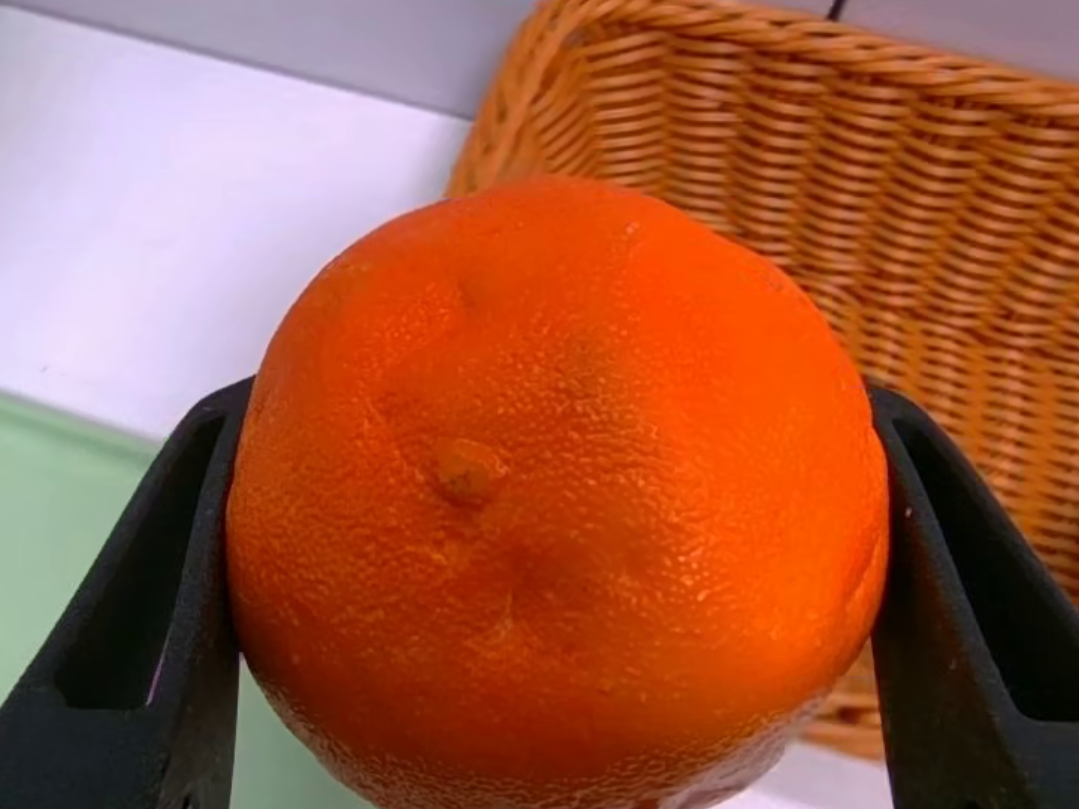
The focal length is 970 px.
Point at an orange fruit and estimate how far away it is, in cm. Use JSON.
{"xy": [559, 506], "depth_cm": 8.0}
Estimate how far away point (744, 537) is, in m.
0.081
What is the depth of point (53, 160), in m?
0.386
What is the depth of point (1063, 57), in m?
0.274
